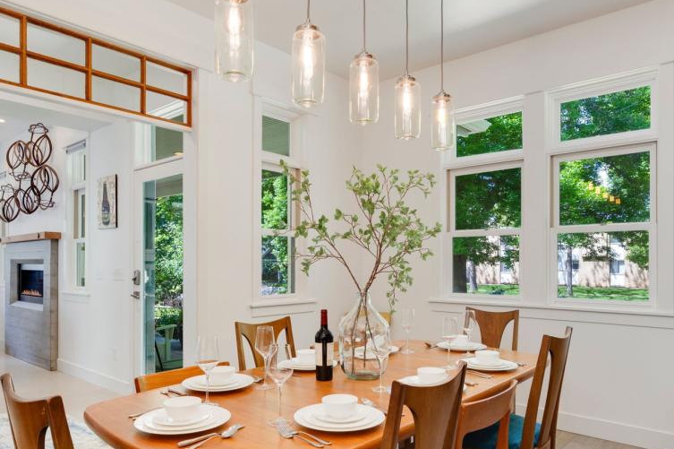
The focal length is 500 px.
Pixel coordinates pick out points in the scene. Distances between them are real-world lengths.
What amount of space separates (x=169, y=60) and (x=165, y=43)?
4.3 inches

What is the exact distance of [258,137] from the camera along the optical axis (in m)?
4.07

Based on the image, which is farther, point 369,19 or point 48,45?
point 369,19

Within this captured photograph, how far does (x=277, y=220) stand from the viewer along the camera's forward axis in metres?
4.35

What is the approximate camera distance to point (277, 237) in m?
4.34

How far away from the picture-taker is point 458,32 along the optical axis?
392 centimetres

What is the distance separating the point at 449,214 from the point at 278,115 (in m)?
1.75

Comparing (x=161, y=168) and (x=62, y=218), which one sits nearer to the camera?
(x=161, y=168)

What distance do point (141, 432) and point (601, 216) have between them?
3.41 meters

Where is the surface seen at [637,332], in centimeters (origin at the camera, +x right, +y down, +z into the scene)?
(205, 75, 333)

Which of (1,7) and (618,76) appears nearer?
(1,7)

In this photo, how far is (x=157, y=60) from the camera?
354cm

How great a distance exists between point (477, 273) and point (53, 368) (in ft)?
15.5

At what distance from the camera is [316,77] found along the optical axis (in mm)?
2137

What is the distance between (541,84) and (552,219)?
103 cm

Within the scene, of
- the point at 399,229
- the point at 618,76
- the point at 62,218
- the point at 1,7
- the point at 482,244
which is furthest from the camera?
the point at 62,218

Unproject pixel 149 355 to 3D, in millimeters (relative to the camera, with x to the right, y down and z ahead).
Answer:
(-1660, 1163, 4282)

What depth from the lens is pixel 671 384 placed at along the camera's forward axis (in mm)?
3166

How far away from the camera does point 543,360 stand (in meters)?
1.95

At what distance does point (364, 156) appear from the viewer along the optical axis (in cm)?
505

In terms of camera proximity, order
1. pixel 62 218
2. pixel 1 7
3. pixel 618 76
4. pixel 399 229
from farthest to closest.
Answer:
pixel 62 218 > pixel 618 76 > pixel 1 7 > pixel 399 229

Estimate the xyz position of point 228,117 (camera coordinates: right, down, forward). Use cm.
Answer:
(-83, -80, 386)

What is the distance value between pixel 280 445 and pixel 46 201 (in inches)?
230
